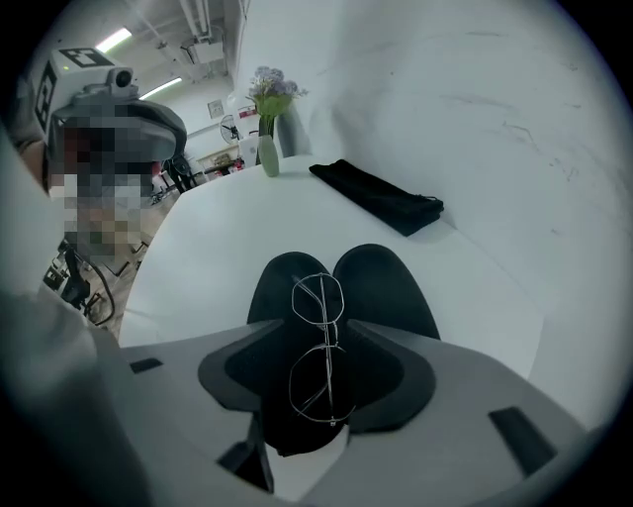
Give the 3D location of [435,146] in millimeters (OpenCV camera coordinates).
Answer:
(197, -173, 183)

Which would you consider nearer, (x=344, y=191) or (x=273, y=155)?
(x=344, y=191)

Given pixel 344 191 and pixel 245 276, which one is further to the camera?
pixel 344 191

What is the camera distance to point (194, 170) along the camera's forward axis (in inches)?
106.07

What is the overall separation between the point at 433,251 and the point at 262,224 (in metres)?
0.284

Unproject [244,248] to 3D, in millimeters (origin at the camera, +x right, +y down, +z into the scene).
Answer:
(-116, -2, 223)

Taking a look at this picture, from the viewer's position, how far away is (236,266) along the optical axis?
196 mm

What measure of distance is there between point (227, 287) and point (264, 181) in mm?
360

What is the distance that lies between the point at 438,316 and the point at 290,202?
1.033 feet

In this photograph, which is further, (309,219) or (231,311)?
(309,219)

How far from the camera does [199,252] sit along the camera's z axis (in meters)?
0.227

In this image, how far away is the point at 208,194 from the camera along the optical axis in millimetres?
424

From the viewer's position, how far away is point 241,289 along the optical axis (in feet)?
0.558

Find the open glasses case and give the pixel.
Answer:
(386, 282)

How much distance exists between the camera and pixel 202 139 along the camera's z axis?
296.9cm

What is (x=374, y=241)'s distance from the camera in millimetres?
210

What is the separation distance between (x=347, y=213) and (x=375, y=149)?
19.8 cm

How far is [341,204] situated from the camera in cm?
28.9
